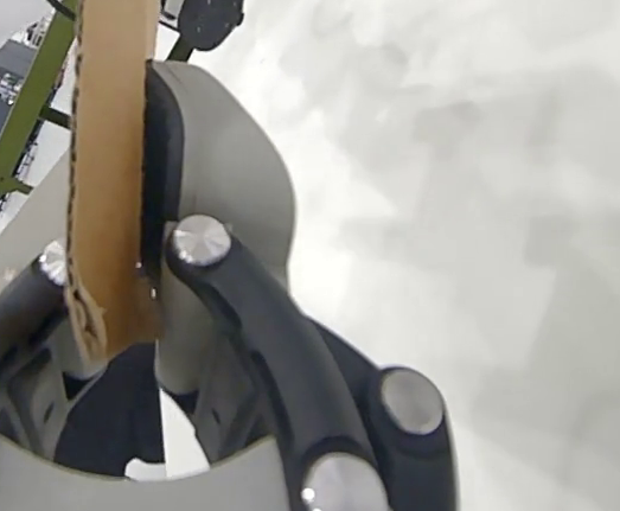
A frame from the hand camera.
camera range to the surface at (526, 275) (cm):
24.2
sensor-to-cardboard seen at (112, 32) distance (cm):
8.4
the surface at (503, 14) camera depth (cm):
27.5
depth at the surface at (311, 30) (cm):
43.7
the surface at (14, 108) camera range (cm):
97.4
